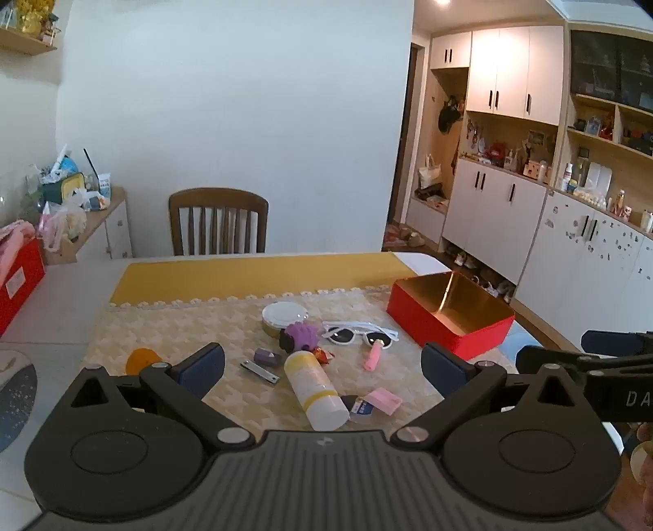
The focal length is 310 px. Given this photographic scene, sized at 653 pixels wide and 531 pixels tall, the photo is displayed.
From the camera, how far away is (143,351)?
1.092 ft

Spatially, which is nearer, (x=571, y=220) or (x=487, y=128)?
(x=571, y=220)

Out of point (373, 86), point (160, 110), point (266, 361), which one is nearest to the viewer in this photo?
point (266, 361)

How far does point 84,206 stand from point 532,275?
2.617m

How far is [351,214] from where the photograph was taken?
151.3cm

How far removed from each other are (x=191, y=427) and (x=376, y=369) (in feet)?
1.303

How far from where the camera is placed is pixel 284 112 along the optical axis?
46.28 inches

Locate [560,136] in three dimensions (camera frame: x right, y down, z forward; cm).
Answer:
(163.2, -93.5, 146.8)

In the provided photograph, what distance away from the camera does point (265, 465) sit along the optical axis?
50mm

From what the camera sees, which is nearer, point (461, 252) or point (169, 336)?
point (169, 336)

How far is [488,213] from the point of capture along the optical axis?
2.218m

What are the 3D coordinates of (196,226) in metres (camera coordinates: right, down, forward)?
(-0.566, -0.206, 1.274)

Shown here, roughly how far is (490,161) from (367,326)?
2.591 m

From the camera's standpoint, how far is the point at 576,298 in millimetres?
1503

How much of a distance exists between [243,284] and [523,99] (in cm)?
236.5

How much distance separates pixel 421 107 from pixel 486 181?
116.8cm

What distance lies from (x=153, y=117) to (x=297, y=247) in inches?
36.19

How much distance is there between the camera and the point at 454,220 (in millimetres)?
2608

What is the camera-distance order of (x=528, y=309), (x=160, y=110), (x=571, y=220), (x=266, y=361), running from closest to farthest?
(x=266, y=361) → (x=160, y=110) → (x=571, y=220) → (x=528, y=309)

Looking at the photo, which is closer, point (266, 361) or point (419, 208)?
point (266, 361)

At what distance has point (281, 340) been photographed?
0.432 metres

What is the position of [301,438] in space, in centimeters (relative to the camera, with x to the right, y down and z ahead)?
(-0.5, 3.6, 5.9)

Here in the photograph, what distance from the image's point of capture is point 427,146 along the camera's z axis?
2.984 meters
